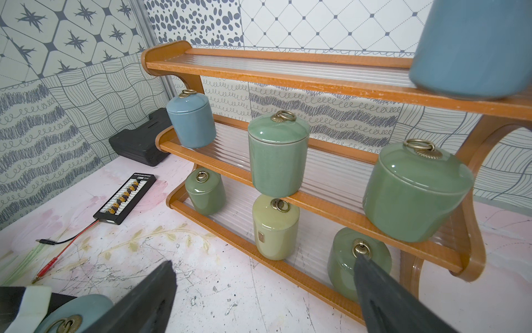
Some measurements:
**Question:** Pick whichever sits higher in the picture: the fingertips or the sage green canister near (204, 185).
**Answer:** In the picture, the sage green canister near (204, 185) appears higher than the fingertips.

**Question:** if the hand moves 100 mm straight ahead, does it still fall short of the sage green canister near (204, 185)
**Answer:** yep

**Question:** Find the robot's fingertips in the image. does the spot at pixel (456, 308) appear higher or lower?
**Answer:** In the image, the spot at pixel (456, 308) appears lower than the robot's fingertips.

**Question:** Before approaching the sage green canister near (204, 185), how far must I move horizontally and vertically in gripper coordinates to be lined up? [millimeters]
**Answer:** Move 121 mm left and 116 mm down.

